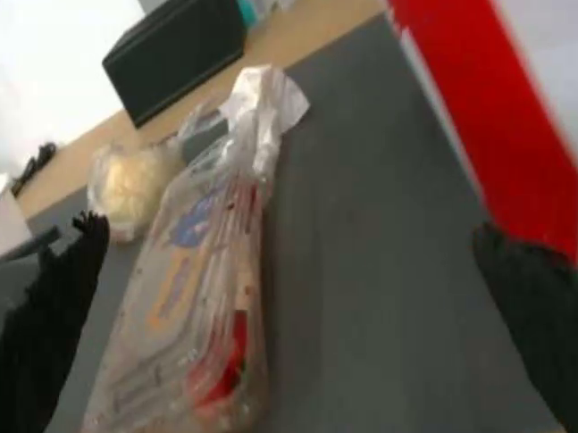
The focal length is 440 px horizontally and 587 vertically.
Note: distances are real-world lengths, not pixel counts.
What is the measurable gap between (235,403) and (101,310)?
0.700 feet

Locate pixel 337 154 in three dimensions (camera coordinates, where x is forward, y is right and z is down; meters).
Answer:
(0.370, 0.039, -0.039)

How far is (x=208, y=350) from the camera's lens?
0.734 feet

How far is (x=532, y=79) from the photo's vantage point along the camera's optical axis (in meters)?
0.116

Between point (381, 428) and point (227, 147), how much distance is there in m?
0.238

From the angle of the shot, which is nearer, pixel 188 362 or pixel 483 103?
pixel 483 103

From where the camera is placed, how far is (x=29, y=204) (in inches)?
29.56

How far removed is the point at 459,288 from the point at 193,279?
0.149 metres

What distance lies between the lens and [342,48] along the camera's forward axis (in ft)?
1.641

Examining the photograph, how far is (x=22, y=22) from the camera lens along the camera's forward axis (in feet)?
2.670

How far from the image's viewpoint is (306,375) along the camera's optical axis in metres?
0.244

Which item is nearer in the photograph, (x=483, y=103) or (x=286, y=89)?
(x=483, y=103)

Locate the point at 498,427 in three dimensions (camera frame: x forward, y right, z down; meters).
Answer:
(0.186, 0.087, 0.066)

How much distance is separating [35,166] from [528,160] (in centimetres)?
96.9

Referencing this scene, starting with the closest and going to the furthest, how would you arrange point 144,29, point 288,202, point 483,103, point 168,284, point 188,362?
1. point 483,103
2. point 188,362
3. point 168,284
4. point 288,202
5. point 144,29

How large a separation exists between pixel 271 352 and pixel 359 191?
11.5 centimetres

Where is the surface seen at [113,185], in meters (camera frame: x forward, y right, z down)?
(0.422, -0.175, -0.023)

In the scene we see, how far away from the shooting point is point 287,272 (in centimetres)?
30.5

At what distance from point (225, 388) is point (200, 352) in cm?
1.9

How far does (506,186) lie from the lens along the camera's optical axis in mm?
152

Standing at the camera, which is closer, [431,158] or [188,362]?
[188,362]

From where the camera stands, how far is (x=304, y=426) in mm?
225

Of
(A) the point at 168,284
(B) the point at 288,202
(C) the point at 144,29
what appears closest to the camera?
(A) the point at 168,284
